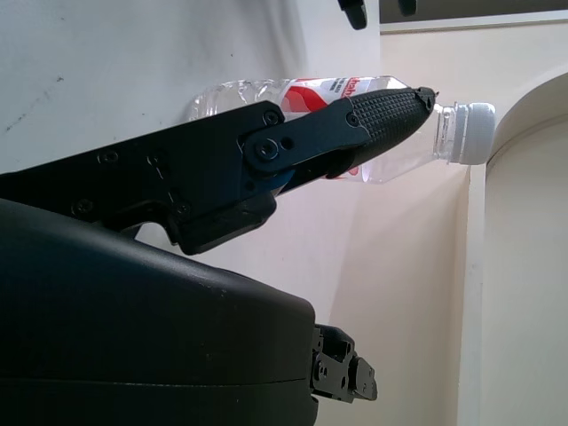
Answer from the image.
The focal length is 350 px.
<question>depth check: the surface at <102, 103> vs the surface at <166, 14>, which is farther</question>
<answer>That would be the surface at <166, 14>.</answer>
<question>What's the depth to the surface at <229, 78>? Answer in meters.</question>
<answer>I'd estimate 0.247 m.</answer>
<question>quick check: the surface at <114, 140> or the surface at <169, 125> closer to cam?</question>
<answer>The surface at <114, 140> is nearer.</answer>
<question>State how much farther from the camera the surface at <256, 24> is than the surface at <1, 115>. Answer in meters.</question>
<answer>The gap is 0.158 m.</answer>
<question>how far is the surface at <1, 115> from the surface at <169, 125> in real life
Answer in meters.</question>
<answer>My estimate is 0.084 m.</answer>
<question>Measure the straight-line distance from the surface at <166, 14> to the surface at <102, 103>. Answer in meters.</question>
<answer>My estimate is 0.066 m.</answer>
